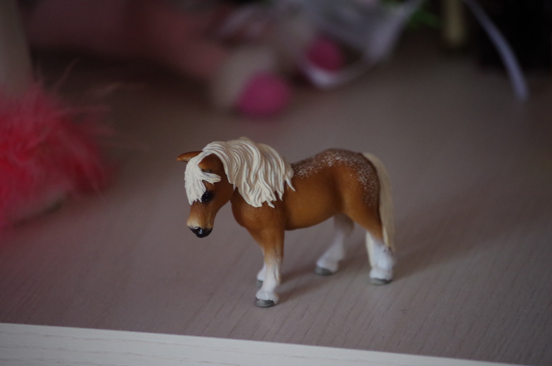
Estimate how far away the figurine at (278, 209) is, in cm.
141.3
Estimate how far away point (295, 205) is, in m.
1.397
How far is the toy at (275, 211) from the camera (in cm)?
141.3
